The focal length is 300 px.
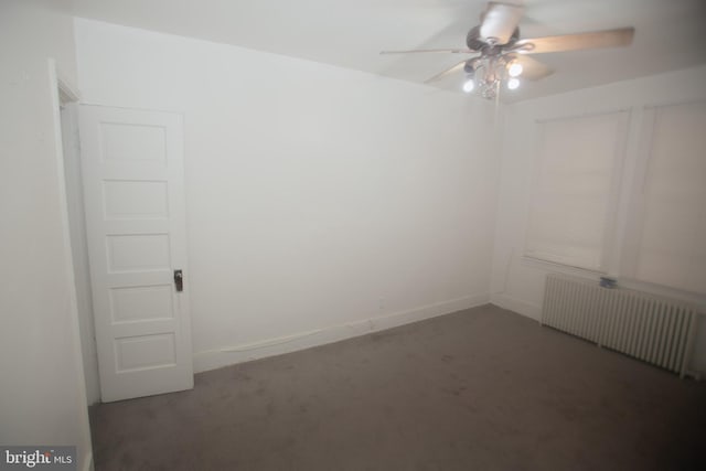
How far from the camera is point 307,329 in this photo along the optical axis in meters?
3.15

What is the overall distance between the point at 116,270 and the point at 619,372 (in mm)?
4454

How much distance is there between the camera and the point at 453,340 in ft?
11.1

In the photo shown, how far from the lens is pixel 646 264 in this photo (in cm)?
310

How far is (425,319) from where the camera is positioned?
12.9 feet

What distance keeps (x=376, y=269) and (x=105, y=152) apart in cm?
265

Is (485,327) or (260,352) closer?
(260,352)

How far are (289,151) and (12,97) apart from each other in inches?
71.5

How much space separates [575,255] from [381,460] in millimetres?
3298

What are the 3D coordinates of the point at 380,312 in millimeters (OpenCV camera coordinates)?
(325, 928, 3588)

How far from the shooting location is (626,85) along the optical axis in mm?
3125

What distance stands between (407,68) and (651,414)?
3.55 metres

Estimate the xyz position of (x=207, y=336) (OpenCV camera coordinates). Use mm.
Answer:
(-1308, 915, 2691)

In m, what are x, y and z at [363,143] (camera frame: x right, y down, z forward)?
(0.11, -0.98, 3.19)

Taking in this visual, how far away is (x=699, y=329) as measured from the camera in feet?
9.01

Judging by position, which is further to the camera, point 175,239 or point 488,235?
point 488,235

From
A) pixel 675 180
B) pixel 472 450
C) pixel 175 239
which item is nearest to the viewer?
pixel 472 450

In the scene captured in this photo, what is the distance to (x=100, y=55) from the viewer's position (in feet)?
7.00

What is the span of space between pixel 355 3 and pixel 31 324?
238 cm

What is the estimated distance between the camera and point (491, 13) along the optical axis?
5.24 ft

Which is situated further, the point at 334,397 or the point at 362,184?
the point at 362,184

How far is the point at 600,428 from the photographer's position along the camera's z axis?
84.0 inches

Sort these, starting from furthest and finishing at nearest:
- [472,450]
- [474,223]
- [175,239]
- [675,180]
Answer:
[474,223] > [675,180] > [175,239] > [472,450]
